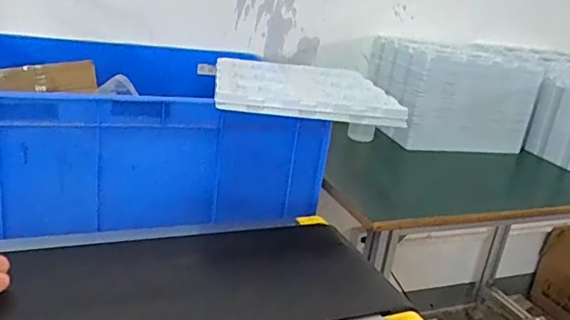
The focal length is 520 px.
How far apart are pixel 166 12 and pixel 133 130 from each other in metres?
0.549

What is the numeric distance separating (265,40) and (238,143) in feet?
1.688

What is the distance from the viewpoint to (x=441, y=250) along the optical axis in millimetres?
1751

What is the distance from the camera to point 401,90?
4.050ft

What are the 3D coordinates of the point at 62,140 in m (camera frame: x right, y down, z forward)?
(-0.309, -0.028, 0.717)

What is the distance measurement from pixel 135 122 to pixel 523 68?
91.9cm

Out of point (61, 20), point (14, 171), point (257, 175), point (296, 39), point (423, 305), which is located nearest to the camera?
point (14, 171)

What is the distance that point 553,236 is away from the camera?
1.897 meters

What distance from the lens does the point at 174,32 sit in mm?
1224

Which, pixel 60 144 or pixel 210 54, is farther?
pixel 210 54

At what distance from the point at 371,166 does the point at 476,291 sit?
2.824ft

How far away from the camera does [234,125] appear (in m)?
0.798

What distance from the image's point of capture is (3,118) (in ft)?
2.215

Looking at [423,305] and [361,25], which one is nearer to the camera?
[361,25]

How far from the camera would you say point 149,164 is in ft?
2.558

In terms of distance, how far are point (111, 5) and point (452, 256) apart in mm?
1318

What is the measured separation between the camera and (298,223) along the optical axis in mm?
731

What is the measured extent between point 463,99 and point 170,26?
697mm

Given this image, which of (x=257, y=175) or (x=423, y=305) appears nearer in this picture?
(x=257, y=175)

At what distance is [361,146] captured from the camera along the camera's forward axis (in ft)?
3.968

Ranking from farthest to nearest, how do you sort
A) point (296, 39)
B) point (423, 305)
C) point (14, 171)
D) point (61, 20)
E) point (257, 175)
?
point (423, 305), point (296, 39), point (61, 20), point (257, 175), point (14, 171)

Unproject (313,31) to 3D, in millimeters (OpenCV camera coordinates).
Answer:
(80, -360, 1442)

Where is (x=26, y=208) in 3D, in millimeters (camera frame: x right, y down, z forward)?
(-366, 68, 732)
